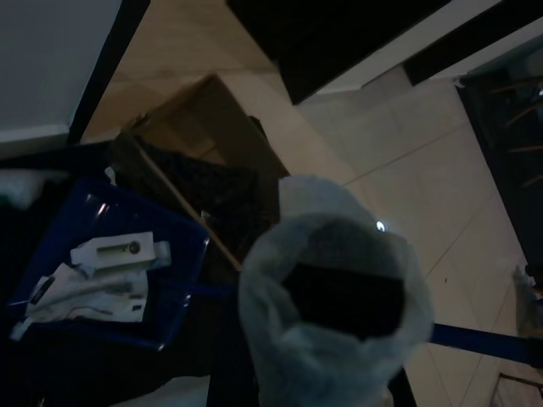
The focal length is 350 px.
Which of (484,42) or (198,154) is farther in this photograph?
(484,42)

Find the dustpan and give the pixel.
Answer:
[182,246]

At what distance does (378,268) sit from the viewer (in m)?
0.096

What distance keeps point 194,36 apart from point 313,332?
1.015 m

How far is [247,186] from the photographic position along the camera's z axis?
77.8 cm

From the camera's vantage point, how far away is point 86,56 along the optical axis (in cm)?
41.8

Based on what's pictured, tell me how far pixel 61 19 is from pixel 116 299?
40.7 cm

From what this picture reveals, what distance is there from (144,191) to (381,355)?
0.636m

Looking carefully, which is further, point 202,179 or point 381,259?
point 202,179

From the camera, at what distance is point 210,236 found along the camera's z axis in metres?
0.615

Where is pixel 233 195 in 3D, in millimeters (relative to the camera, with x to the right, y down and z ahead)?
(-84, -12, 738)

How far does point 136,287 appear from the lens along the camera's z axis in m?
0.591

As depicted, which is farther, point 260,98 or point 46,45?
point 260,98

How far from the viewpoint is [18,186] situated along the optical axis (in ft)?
1.737

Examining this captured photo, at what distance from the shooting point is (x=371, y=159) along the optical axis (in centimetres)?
131.9

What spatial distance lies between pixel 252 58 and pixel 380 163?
2.078ft

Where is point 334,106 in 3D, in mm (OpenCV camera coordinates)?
(224, -345, 1266)

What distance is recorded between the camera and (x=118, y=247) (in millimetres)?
569
